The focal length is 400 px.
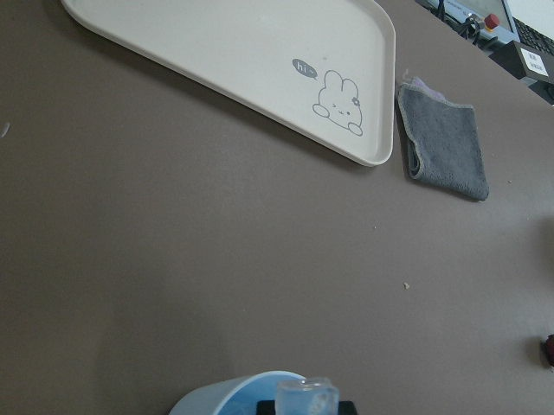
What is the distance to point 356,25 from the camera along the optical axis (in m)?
0.45

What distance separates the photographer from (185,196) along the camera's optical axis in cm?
27.9

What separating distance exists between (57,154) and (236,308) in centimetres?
14.9

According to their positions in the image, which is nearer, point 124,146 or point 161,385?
point 161,385

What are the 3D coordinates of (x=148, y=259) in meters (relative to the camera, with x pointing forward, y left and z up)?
(0.253, 0.081, -0.031)

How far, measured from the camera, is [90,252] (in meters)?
0.24

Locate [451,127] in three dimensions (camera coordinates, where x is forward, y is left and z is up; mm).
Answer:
(468, -202, 96)

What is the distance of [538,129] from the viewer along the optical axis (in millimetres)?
611

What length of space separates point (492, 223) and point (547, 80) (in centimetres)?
51.2

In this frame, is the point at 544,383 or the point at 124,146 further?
the point at 544,383

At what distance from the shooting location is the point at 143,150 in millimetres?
274

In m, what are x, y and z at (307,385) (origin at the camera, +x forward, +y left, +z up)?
(0.152, -0.011, -0.066)

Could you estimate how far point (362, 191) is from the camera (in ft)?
1.22

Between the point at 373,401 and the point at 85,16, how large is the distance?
345mm

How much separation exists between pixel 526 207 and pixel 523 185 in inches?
1.32

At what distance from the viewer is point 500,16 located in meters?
0.87

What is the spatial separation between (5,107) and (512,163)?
0.56 m

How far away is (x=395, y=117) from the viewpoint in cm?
43.3

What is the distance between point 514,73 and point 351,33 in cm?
50.7

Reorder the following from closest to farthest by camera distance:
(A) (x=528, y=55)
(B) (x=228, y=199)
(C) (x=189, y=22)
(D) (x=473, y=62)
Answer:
1. (B) (x=228, y=199)
2. (C) (x=189, y=22)
3. (D) (x=473, y=62)
4. (A) (x=528, y=55)

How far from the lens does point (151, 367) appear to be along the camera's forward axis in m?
0.23

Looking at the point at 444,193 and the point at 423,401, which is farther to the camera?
the point at 444,193

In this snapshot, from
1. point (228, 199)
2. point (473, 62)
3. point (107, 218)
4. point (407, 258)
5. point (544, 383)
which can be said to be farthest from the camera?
point (473, 62)
